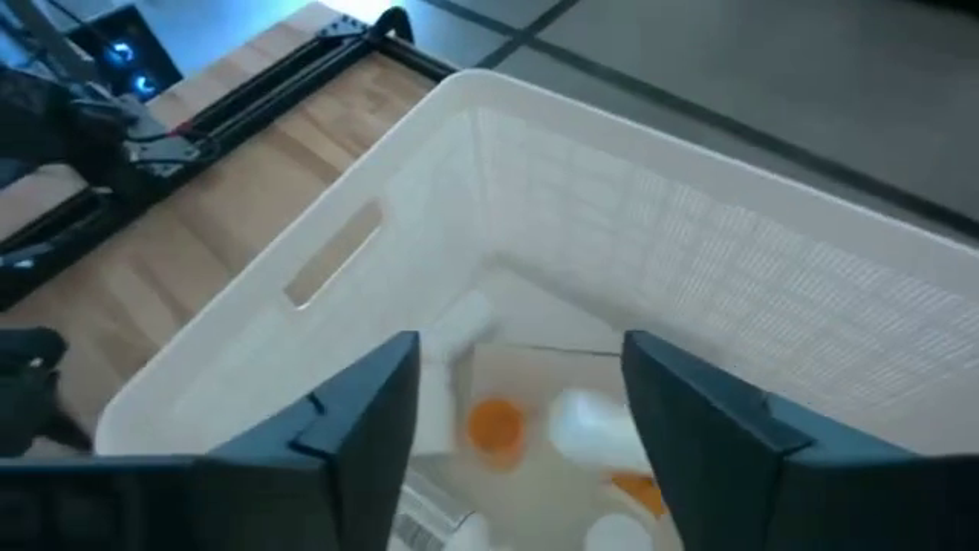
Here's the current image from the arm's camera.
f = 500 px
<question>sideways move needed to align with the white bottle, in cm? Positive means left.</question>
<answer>-6.3</answer>
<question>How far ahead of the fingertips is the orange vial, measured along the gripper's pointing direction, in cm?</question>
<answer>21.7</answer>
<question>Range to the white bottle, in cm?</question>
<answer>36.4</answer>
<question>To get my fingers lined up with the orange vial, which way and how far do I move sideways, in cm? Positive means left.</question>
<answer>0.7</answer>
